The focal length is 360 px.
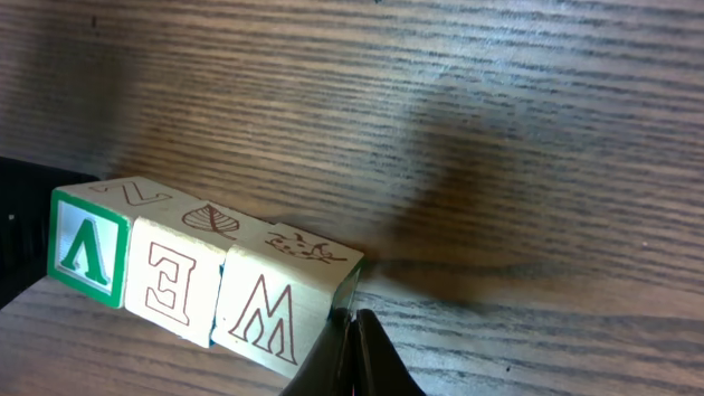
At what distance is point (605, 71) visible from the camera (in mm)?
90

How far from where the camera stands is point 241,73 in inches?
4.56

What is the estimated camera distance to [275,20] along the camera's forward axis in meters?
0.11

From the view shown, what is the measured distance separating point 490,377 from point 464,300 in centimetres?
2.6

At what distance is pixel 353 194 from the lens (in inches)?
4.43

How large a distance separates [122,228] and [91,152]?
58 millimetres

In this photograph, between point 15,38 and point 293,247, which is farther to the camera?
point 15,38

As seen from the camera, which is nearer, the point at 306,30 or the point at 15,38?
the point at 306,30

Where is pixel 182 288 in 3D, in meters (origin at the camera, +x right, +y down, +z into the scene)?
(-0.046, 0.025, 0.099)

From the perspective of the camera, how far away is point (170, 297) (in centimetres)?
10.0

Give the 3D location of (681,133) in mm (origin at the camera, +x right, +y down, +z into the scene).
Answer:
(80, -16, 88)

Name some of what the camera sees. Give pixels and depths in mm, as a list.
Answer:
- end block [265, 316]: 93 mm
- green-bordered block [84, 244]: 106 mm

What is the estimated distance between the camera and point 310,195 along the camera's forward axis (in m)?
0.12

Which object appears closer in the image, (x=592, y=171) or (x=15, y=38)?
(x=592, y=171)

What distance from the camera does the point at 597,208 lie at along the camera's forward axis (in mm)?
95

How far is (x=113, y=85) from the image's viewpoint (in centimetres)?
13.0

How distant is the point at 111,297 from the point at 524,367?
12.4 centimetres

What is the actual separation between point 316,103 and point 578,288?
9.2 centimetres
